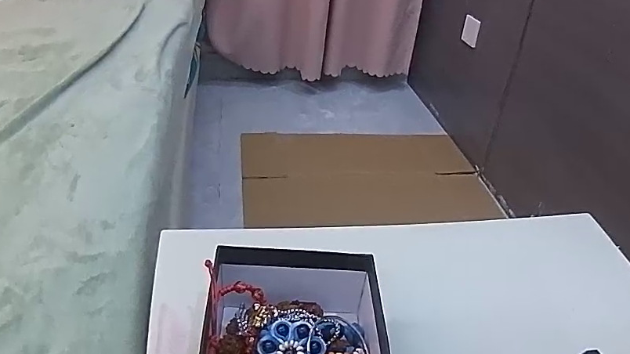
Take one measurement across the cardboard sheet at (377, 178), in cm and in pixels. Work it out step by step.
Actual size ≈ 67.0 cm
Opposite edges: (242, 181), (478, 177)
Apparent size = √((478 - 242)² + (181 - 177)²) = 236 px
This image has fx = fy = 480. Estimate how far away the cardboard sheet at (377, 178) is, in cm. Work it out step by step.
Depth = focal length × actual size / apparent size = 480 × 67.0 / 236 = 136.3 cm
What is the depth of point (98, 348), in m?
0.283
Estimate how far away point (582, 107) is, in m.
0.966
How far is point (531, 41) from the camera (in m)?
1.118
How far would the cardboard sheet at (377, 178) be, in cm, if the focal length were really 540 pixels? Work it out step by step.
Depth = focal length × actual size / apparent size = 540 × 67.0 / 236 = 153.3 cm
